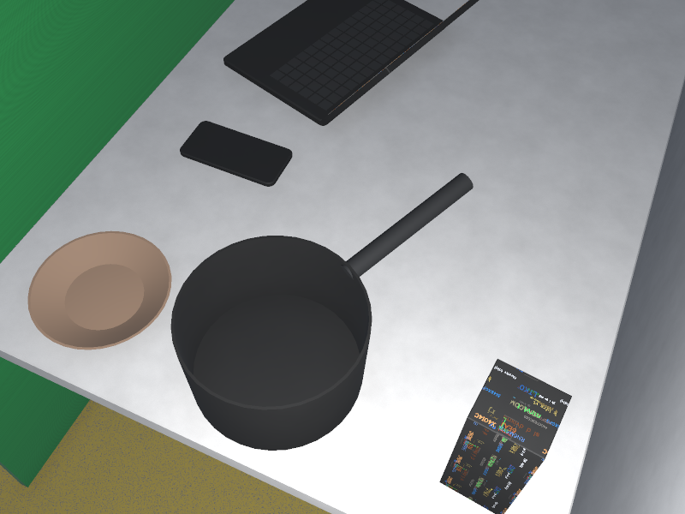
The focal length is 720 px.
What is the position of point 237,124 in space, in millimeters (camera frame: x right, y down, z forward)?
(-150, -189, 1030)

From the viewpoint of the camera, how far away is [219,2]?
166.5cm

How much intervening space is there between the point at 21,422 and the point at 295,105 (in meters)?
0.97

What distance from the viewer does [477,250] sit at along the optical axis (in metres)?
0.91

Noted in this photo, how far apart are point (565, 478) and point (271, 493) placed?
3.391 feet

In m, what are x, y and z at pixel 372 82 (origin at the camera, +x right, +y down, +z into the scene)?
(0.037, -0.216, 0.894)

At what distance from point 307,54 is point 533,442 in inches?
28.40

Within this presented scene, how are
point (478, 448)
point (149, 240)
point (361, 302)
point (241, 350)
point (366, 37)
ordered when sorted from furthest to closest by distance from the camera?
point (366, 37) → point (149, 240) → point (241, 350) → point (361, 302) → point (478, 448)

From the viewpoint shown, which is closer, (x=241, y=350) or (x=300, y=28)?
(x=241, y=350)

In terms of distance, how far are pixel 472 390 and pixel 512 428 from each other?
206 millimetres

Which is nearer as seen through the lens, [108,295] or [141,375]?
[141,375]

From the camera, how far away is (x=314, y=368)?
80.9 centimetres

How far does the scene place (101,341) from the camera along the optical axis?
80.8 cm

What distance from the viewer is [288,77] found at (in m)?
1.07

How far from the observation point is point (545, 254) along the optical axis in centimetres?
91.3

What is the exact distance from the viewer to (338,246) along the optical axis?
35.92 inches

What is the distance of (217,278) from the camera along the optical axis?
790 mm
